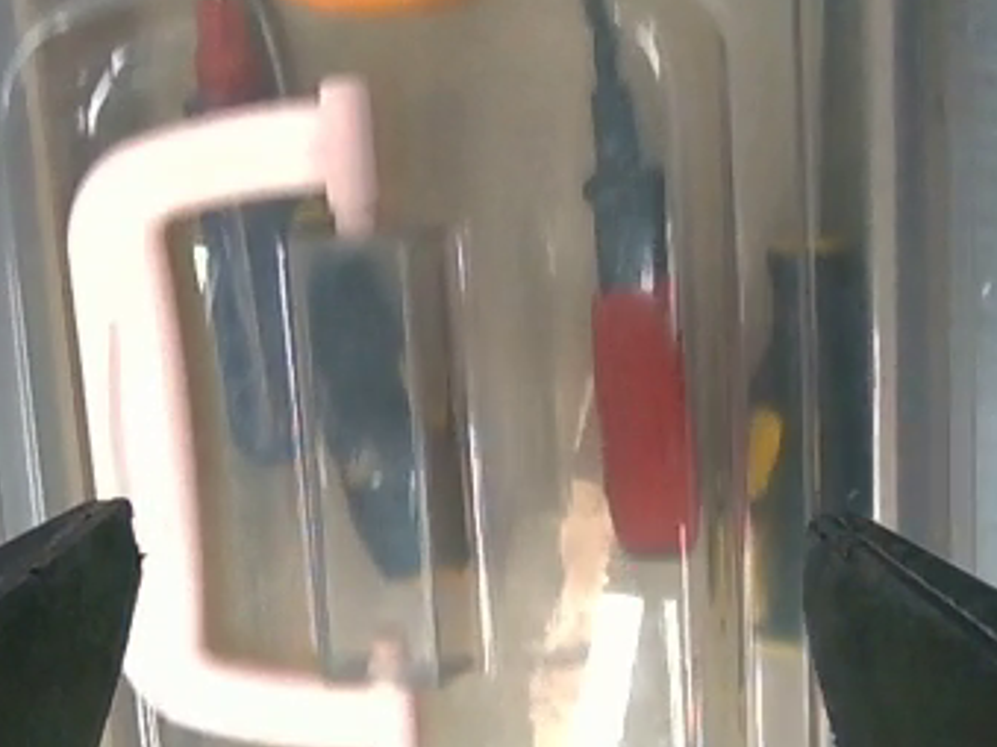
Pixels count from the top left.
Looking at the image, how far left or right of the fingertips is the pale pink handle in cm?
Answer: left by 3.4 cm
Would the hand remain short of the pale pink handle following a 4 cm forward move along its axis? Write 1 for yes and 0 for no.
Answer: 1
